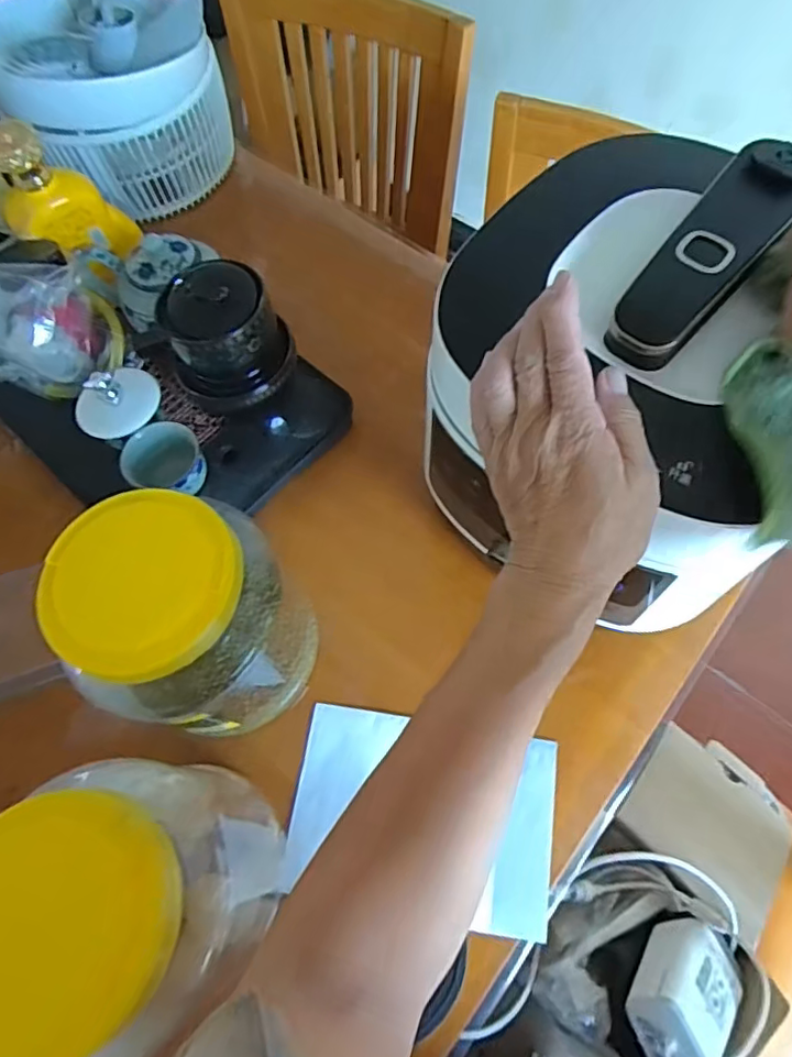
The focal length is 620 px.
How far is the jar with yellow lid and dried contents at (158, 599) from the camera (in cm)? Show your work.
Endpoints: (34, 612), (312, 612)
True span ≈ 20.9 cm
Span in the image = 312 - 34 = 278 px
Distance = focal length * true span / span in the image = 620 * 20.9 / 278 = 46.6 cm
